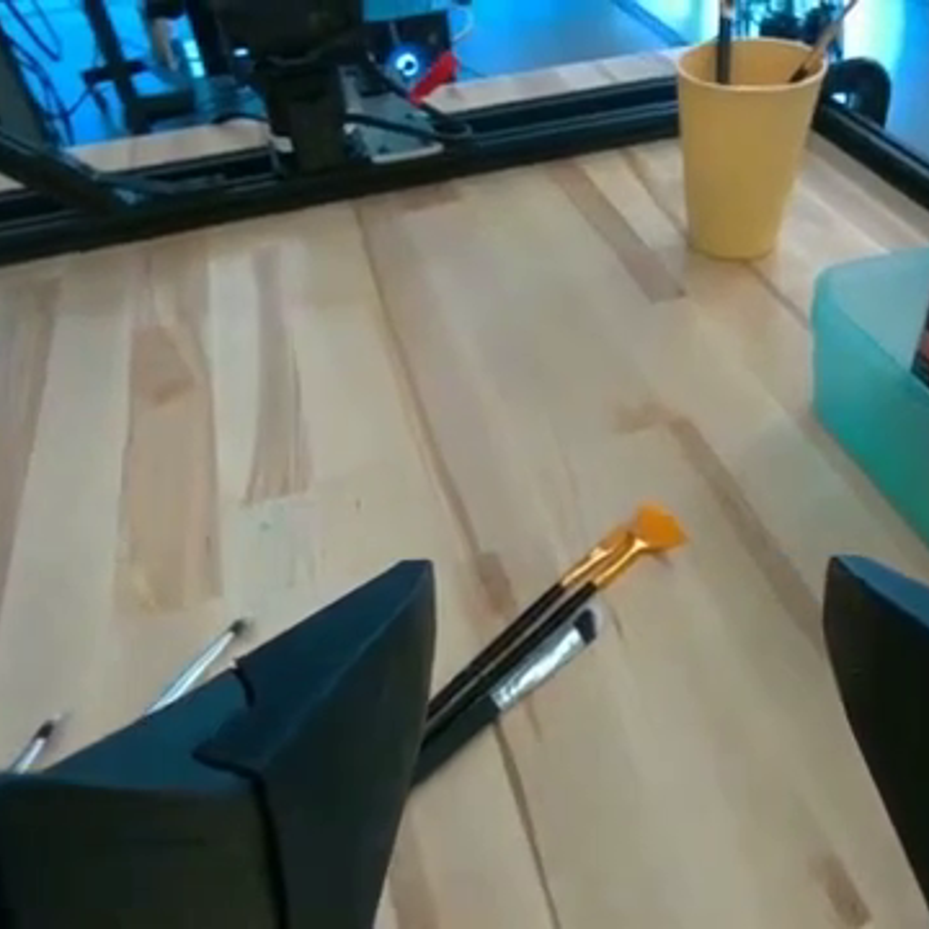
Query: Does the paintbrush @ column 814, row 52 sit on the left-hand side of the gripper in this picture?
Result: no
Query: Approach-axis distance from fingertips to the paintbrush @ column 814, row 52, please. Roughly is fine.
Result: About 39 centimeters.
